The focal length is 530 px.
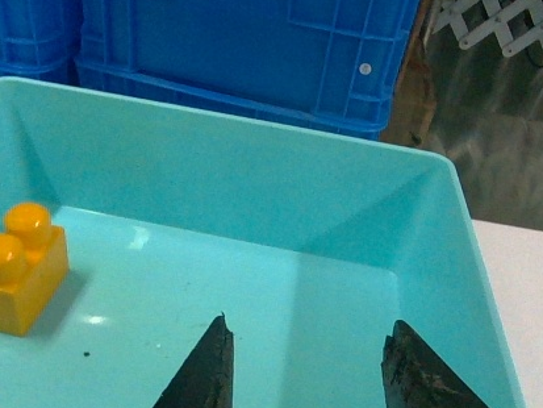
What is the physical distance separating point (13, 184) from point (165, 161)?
0.113m

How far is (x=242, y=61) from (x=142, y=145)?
16.3 cm

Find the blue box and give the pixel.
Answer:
[228,107]

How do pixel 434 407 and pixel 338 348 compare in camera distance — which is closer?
pixel 434 407

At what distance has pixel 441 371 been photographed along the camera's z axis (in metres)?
0.082

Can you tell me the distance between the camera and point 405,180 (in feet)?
1.174

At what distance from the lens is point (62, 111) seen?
0.361 metres

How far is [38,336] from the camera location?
0.298m

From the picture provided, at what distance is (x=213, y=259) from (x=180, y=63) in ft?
0.717

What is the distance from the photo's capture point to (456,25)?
4.185ft

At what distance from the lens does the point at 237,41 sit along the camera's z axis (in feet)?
1.566

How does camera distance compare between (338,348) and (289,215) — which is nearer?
(338,348)

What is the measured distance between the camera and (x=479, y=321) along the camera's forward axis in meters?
0.236

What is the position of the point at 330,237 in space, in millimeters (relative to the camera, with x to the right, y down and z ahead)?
(43, 25, 388)

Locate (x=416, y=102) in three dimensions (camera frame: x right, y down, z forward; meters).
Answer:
(0.250, -0.177, 0.924)

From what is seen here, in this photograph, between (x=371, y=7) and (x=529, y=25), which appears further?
(x=529, y=25)

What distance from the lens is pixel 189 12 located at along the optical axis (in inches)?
18.54
